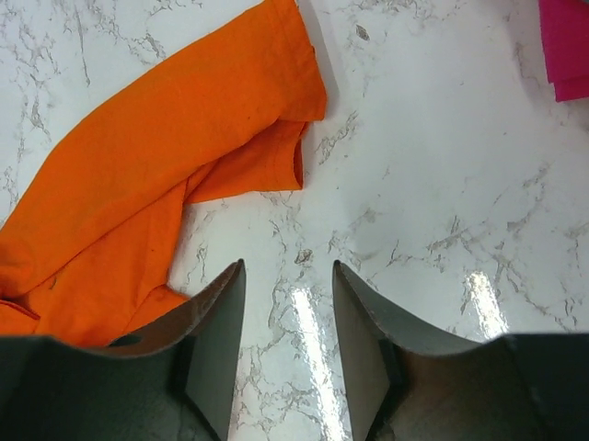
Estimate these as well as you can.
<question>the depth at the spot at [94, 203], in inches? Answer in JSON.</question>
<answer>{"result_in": 10.7}</answer>
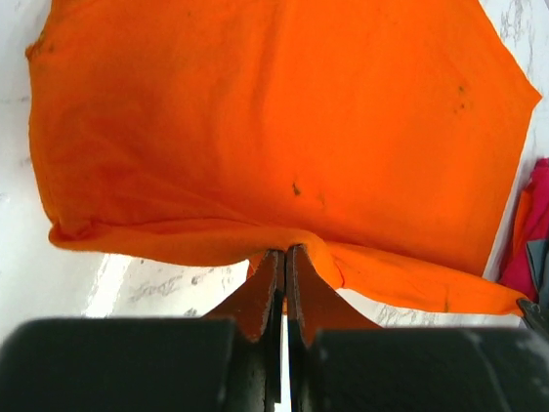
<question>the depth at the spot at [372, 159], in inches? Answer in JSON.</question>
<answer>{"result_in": 15.3}</answer>
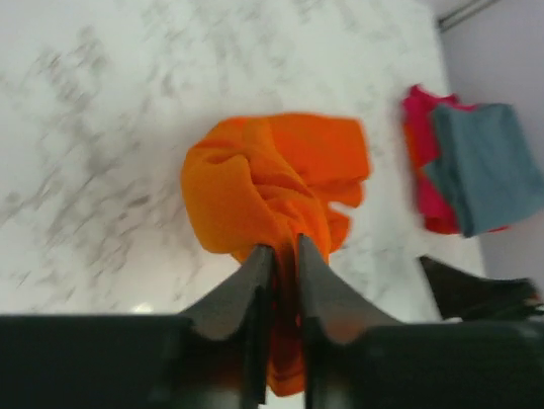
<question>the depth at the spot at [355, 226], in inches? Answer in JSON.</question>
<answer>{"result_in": 22.5}</answer>
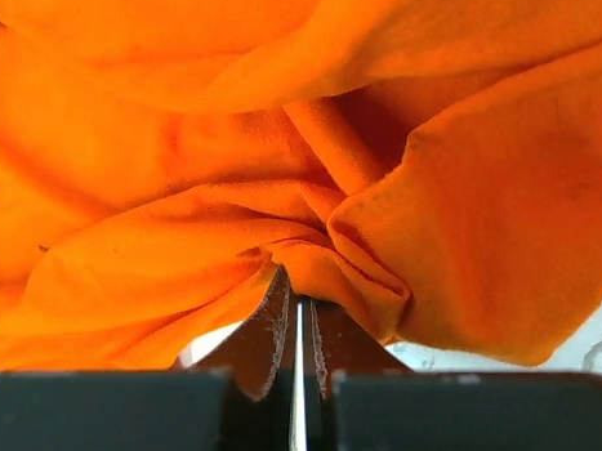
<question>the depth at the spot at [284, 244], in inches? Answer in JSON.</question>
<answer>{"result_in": 5.4}</answer>
